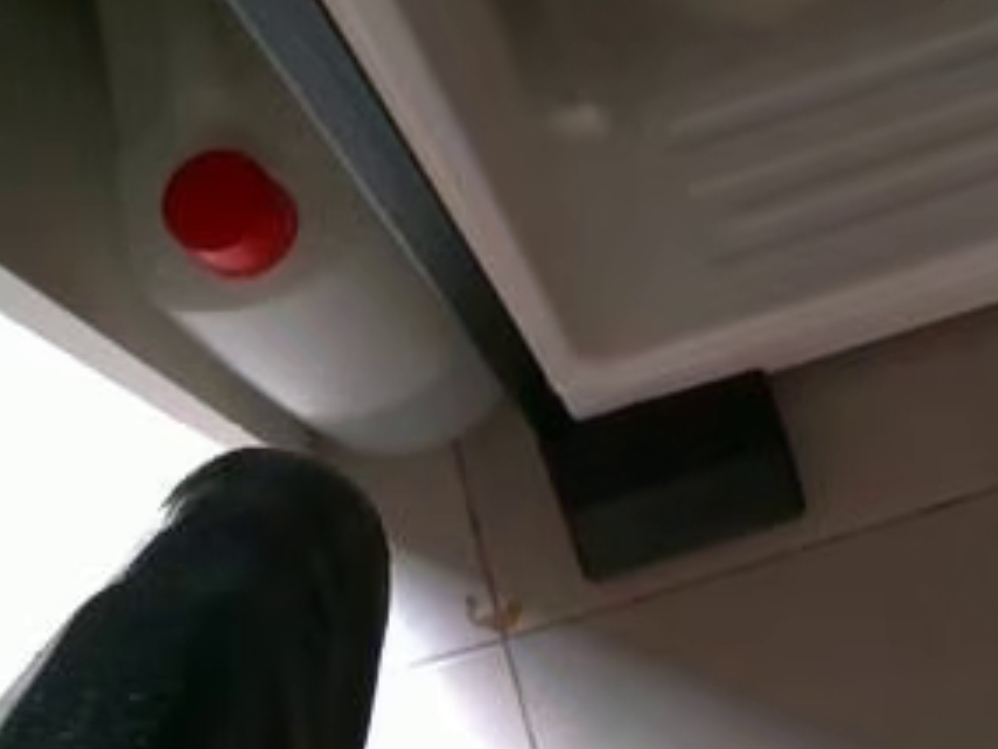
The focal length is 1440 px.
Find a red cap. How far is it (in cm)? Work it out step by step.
Location: (257, 236)
Edges: (181, 165), (277, 261)
Size in pixels = √((277 - 181)² + (261 - 165)²) = 136 px
Actual size ≈ 4.3 cm
Depth = focal length · actual size / size in pixels = 1440 · 4.3 / 136 = 45.5 cm
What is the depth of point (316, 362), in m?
0.569
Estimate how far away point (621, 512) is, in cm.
67.7
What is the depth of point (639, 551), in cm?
68.1
